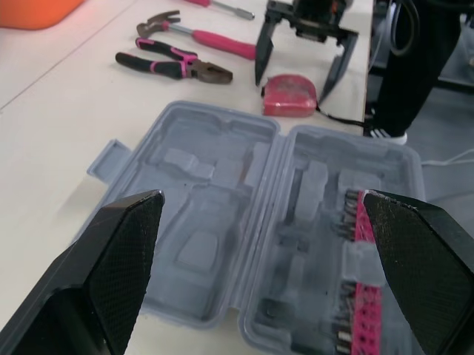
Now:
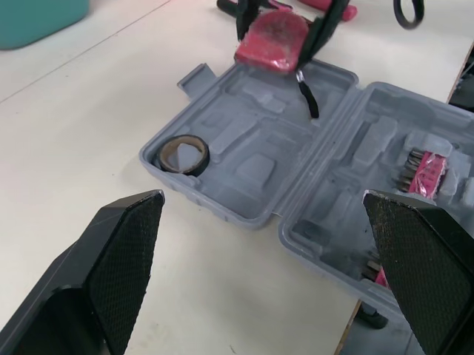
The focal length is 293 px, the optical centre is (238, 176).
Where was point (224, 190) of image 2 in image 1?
[168, 287]
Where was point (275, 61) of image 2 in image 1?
moved
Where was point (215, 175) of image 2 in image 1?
[155, 271]
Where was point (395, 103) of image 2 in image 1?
[318, 143]
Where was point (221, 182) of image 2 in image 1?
[163, 277]
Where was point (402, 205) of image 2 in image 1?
on the gripper
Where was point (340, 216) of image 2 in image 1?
[298, 284]
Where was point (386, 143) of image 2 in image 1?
[321, 190]
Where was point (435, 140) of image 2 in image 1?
[364, 178]
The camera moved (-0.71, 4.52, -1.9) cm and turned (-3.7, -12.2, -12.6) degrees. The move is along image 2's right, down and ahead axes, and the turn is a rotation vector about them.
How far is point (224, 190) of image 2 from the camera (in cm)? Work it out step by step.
In image 1: (168, 287)
Lens distortion: small
Corrected for the turn = (168, 287) rotated by (3.7, 12.2, 12.6) degrees = (213, 252)
Disparity in y = 252 − 190 = 62 px
Pixels from centre = 252 − 176 = 76 px
Depth = (focal length × move down − pixels from centre × move ahead) ÷ disparity = (293 × 4.52 − 76 × (-1.9)) ÷ 62 = (1324.36 − (-144.4)) ÷ 62 = 1468.76 ÷ 62 = 23.7 cm
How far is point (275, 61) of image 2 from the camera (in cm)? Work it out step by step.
In image 1: it moved, so can't triangulate
Depth ≈ 26.7 cm
